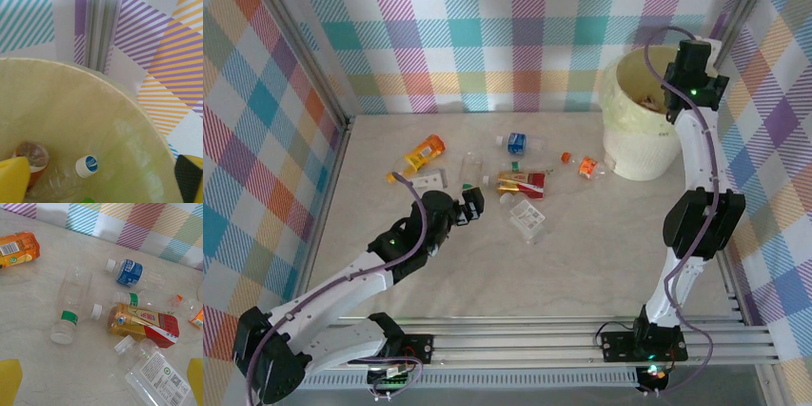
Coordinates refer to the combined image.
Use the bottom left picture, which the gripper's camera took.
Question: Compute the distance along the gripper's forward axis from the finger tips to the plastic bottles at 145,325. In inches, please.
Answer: Approx. 7.9 in.

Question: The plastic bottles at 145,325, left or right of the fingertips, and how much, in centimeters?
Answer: I'd say 8.2 cm right.

